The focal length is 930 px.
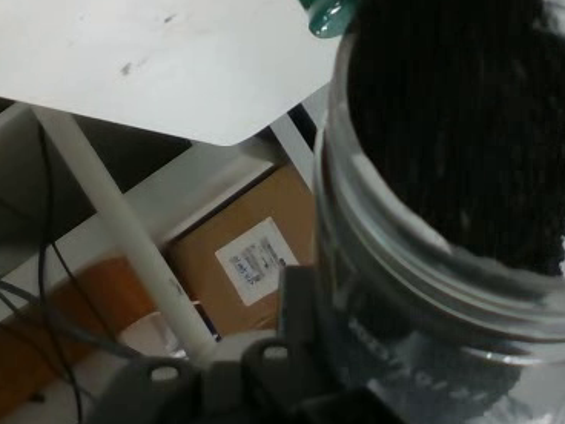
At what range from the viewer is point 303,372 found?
0.454 ft

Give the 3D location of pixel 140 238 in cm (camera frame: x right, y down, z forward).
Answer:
(-17.9, 3.4, 118.0)

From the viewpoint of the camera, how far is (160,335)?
4.033ft

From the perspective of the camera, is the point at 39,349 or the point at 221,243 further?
the point at 221,243

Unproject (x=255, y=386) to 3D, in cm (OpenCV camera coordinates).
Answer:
(-0.4, 2.6, 13.9)

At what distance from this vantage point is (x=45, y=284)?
48.66 inches

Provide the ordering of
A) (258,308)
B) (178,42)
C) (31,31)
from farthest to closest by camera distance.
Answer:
(258,308) → (178,42) → (31,31)

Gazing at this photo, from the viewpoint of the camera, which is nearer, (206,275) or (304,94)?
(304,94)

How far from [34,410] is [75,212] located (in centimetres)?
29.3

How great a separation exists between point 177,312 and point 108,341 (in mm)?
139

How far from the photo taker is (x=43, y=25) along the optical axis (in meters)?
0.449

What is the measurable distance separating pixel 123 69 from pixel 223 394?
1.404ft

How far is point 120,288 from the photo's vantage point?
4.054 ft

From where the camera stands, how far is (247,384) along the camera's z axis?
0.469 ft

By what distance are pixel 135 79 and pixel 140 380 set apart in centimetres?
44.9

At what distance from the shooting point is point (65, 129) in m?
1.211

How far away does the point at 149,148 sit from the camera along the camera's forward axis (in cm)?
139.1

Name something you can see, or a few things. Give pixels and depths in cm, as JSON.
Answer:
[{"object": "cardboard box", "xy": [243, 257], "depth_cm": 136.9}]
